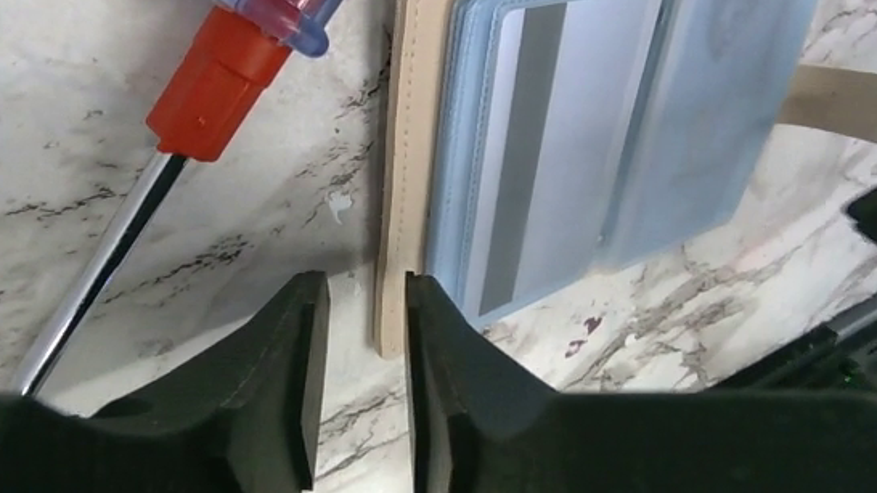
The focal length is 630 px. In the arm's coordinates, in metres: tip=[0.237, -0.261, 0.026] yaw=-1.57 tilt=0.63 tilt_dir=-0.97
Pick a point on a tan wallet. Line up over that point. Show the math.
Tan wallet: pixel (823, 89)
Spot straight below the gripper: (344, 265)
Error right in the picture ≈ 0.165 m
Error up in the picture ≈ 0.023 m
Picture right, in the arm's axes = (cos(yaw), sin(yaw)) = (cos(-1.57), sin(-1.57)) = (0.001, -1.000)
Picture up, in the arm's axes = (-sin(yaw), cos(yaw)) = (1.000, 0.001)
Move = error right · picture right + error up · picture up = 0.165 · (0.001, -1.000) + 0.023 · (1.000, 0.001) = (0.023, -0.165) m
Target = tip + move = (0.237, -0.261) + (0.023, -0.165) = (0.260, -0.426) m
Length of the move = √(0.023² + (-0.165)²) = 0.167 m
Already lined up (within 0.02 m)? 0.167 ≥ 0.02, so no
